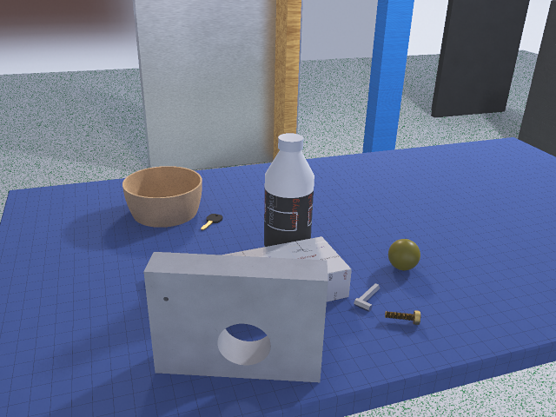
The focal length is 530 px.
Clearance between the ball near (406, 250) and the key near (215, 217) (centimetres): 24.9
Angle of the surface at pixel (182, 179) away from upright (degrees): 8
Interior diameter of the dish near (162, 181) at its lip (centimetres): 10.9
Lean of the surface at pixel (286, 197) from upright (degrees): 0
